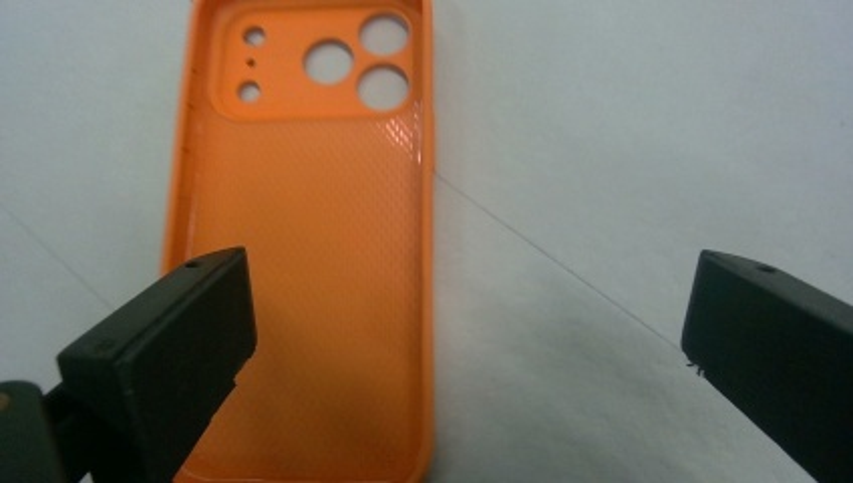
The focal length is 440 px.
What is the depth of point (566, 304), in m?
0.126
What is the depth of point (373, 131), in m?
0.138
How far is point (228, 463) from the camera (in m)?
0.120
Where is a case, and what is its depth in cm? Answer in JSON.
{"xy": [312, 250], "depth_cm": 13.1}
